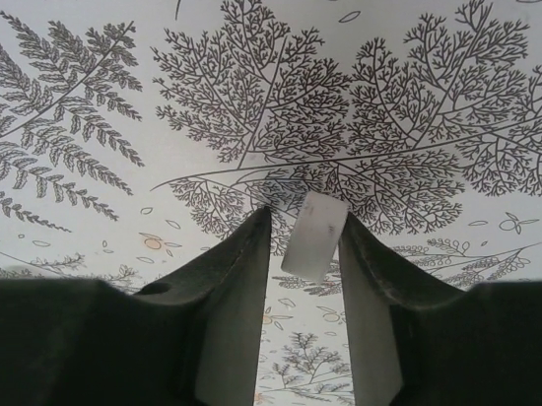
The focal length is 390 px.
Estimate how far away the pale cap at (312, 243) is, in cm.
13.6
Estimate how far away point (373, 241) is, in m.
0.11
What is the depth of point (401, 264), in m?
0.09
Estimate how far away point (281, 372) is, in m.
0.24
